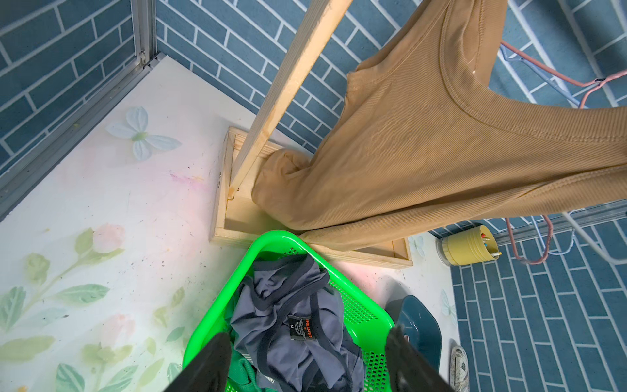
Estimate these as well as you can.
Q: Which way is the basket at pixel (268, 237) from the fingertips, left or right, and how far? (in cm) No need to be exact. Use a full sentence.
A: Seen from the wrist camera, the basket at pixel (268, 237) is offset from the fingertips by 7 centimetres left.
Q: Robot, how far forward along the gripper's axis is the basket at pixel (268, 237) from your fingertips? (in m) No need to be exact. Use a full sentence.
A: The approach-axis offset between the TCP and the basket at pixel (268, 237) is 0.26 metres.
